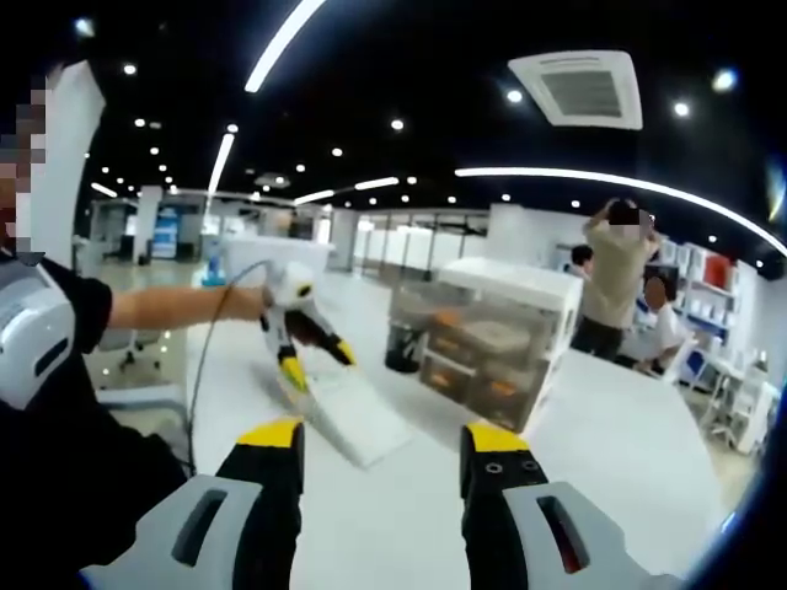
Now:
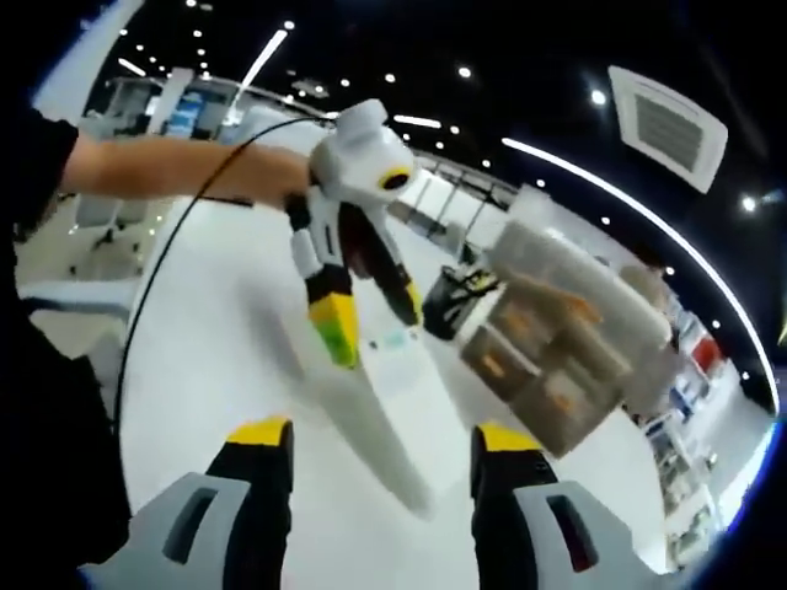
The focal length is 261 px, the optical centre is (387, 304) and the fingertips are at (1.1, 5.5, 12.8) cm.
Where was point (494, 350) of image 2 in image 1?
[439, 369]
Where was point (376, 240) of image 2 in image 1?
[313, 324]
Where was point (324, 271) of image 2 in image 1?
[281, 349]
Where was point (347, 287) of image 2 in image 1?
[293, 354]
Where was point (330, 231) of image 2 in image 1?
[280, 329]
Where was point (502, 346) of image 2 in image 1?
[443, 363]
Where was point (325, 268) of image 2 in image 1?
[281, 348]
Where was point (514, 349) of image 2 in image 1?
[452, 363]
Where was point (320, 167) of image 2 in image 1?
[267, 297]
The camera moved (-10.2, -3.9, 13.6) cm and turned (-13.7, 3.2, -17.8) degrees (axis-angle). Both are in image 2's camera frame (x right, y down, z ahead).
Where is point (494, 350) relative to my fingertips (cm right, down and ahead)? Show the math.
Same point in image 1: (439, 369)
Lens distortion: too large to triangulate
Depth by eye ≈ 33.0 cm
Right of the camera ≈ 14.7 cm
Down from the camera ≈ 6.4 cm
Offset = (right, down, depth) - fingertips = (14.7, 6.4, 33.0) - (1.1, 5.5, 12.8) = (13.6, 0.9, 20.2) cm
Between the fingers? no
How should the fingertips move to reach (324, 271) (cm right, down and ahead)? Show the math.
Same point in image 1: (281, 349)
Lens distortion: too large to triangulate
Depth by eye ≈ 16.3 cm
Right of the camera = (x - centre x) × depth / focal length = (324 - 387) × 16.3 / 261 = -3.9 cm
Down from the camera = (y - centre y) × depth / focal length = (271 - 304) × 16.3 / 261 = -2.1 cm
Offset = (right, down, depth) - fingertips = (-3.9, -2.1, 16.3) - (1.1, 5.5, 12.8) = (-5.0, -7.6, 3.5) cm
Between the fingers? no
